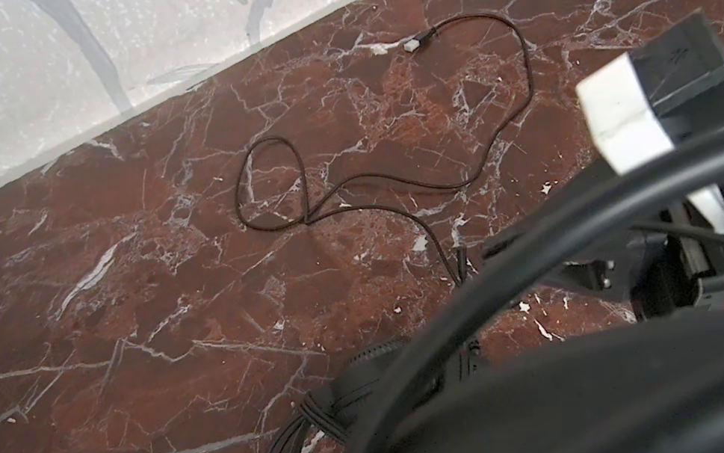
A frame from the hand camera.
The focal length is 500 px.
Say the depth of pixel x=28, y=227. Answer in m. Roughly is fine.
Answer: 0.60 meters
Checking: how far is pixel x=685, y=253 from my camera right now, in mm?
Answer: 235 millimeters
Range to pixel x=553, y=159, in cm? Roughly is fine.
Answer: 61 centimeters
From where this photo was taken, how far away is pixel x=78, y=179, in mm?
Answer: 631 millimeters
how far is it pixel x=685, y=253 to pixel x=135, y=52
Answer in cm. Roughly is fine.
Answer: 66 centimeters
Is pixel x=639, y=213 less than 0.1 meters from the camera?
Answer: yes
